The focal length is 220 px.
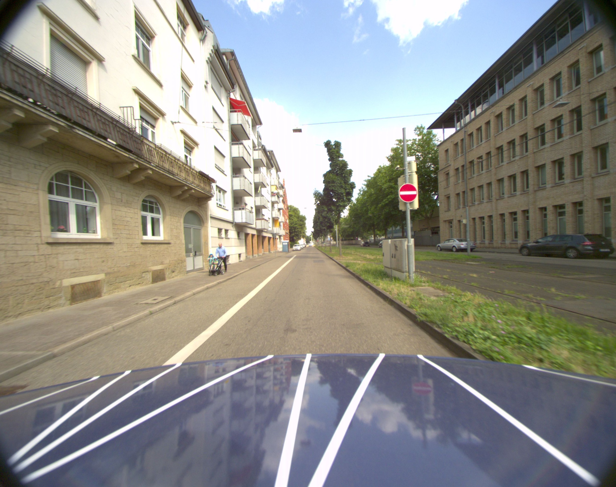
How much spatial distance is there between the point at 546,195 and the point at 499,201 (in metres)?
4.48

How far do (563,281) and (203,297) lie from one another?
1223 centimetres

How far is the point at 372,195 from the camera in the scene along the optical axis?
120ft

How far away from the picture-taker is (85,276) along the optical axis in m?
6.30

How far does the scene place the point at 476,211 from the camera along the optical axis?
25248 mm

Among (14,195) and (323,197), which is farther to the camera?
(323,197)

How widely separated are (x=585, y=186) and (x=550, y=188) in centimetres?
238

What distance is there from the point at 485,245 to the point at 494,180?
7.08 metres

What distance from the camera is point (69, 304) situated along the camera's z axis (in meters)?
5.91

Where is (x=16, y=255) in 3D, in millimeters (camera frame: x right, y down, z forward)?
(-6590, 213, 4879)

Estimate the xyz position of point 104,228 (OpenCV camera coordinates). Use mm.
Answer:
(-6630, -573, 6998)

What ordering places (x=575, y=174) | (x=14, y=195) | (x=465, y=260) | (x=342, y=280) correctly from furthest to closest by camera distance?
(x=575, y=174) > (x=465, y=260) > (x=342, y=280) > (x=14, y=195)

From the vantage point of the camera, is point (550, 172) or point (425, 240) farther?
point (425, 240)

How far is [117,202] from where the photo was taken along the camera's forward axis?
7.49 meters

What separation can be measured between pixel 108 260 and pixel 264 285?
5193 millimetres

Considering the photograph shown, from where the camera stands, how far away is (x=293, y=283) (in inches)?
364

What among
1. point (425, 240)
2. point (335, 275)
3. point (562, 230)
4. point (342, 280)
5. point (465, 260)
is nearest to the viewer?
point (342, 280)

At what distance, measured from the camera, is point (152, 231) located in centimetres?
998

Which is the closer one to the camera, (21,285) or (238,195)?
(21,285)

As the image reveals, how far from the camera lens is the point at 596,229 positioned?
14754mm

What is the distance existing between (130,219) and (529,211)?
2832 cm

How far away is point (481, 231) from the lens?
24921 millimetres

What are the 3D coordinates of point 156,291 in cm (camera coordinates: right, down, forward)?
(-586, 174, 831)
